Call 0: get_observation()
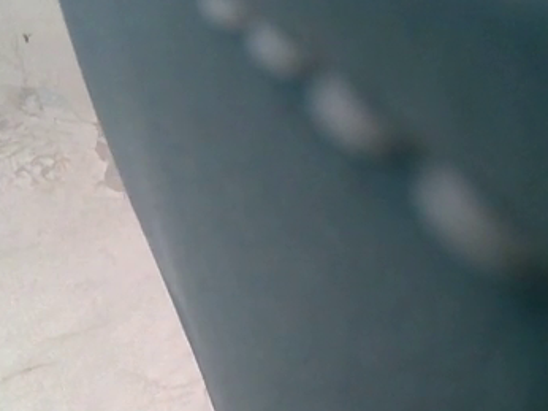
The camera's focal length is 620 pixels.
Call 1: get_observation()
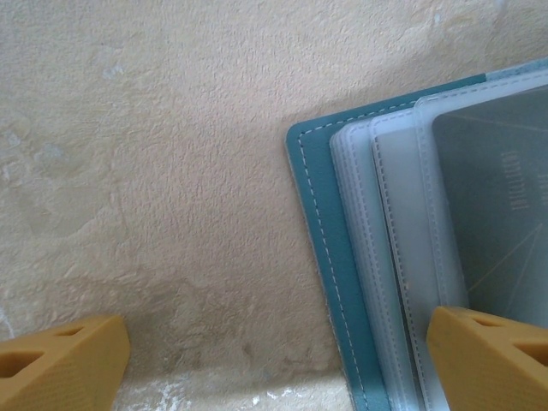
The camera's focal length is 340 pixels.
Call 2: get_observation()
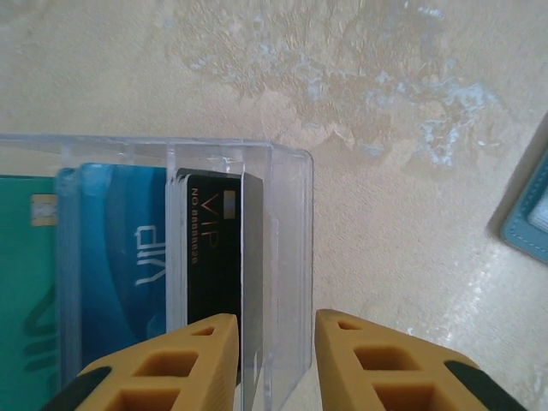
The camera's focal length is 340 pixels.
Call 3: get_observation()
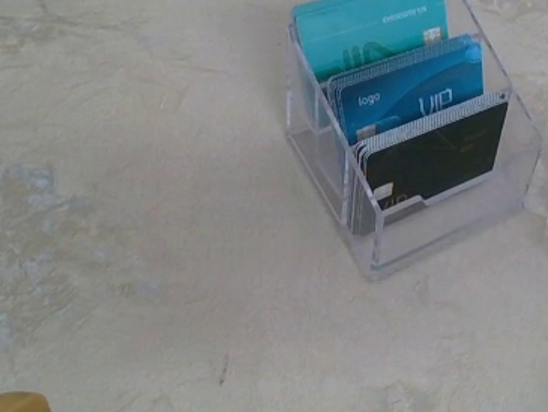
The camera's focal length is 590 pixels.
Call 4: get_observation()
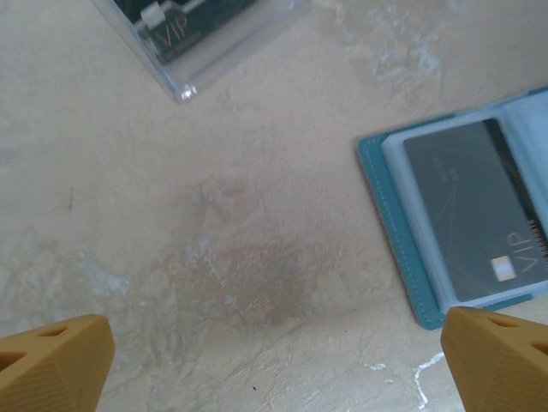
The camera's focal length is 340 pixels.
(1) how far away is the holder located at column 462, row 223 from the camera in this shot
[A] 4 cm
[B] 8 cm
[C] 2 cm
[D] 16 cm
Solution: D
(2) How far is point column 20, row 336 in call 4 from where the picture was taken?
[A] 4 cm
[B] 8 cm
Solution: B
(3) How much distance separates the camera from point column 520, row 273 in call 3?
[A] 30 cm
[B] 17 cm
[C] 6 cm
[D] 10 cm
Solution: A
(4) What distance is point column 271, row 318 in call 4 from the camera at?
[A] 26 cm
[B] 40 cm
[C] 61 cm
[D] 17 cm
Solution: D
